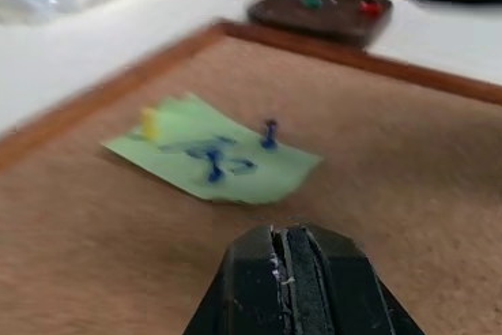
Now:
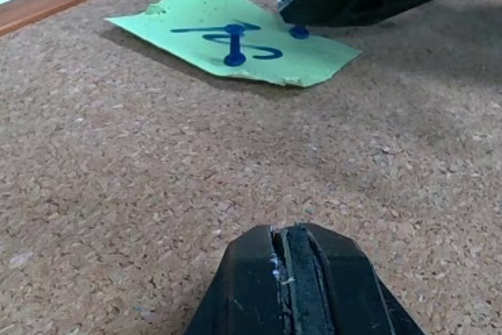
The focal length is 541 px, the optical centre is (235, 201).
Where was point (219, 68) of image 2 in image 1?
[202, 189]
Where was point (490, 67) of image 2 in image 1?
[430, 165]
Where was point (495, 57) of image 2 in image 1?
[434, 155]
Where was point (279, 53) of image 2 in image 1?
[252, 165]
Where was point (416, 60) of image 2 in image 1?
[368, 163]
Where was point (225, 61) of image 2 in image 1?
[207, 179]
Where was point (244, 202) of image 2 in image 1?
hidden
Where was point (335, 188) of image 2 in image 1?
hidden
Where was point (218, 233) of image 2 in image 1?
out of view
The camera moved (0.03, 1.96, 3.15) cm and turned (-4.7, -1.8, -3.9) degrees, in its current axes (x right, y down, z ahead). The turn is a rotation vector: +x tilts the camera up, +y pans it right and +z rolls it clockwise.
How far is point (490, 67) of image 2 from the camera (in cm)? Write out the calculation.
In image 1: (430, 165)
Lens distortion: small
With the camera's turn undone = (430, 165) rotated by (4.7, 1.8, 3.9) degrees = (455, 134)
Disparity in y = 134 - 67 = 67 px
Pixels from centre = 134 - 201 = -67 px
Depth = (focal length * move down - pixels from centre * move ahead) / disparity = (541 * 1.96 - (-67) * 3.15) / 67 = (1060.36 - (-211.05)) / 67 = 1271.41 / 67 = 19.0 cm
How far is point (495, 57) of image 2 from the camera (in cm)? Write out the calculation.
In image 1: (434, 155)
Lens distortion: small
With the camera's turn undone = (434, 155) rotated by (4.7, 1.8, 3.9) degrees = (460, 124)
Disparity in y = 124 - 57 = 67 px
Pixels from centre = 124 - 201 = -77 px
Depth = (focal length * move down - pixels from centre * move ahead) / disparity = (541 * 1.96 - (-77) * 3.15) / 67 = (1060.36 - (-242.55)) / 67 = 1302.91 / 67 = 19.4 cm
